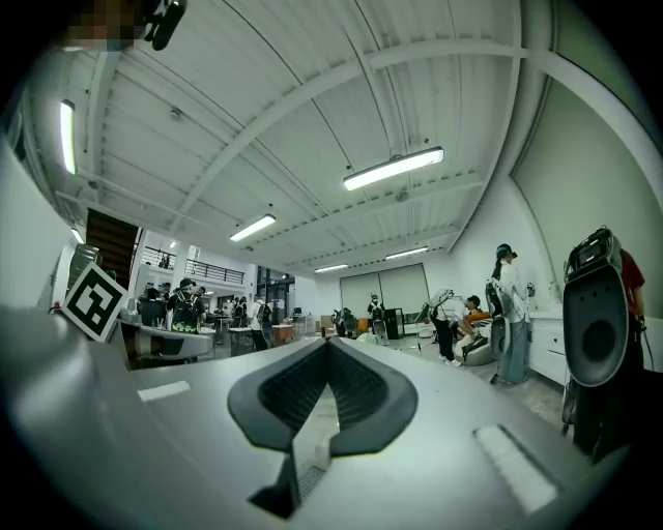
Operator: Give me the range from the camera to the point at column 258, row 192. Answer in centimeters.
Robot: About 211 centimeters.
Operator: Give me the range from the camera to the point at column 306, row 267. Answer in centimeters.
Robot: About 520 centimeters.
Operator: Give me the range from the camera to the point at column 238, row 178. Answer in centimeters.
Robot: About 181 centimeters.
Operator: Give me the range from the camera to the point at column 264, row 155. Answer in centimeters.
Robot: About 156 centimeters.
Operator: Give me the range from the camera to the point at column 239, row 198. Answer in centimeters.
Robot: About 216 centimeters.
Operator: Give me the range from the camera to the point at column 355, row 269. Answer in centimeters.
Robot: About 553 centimeters.
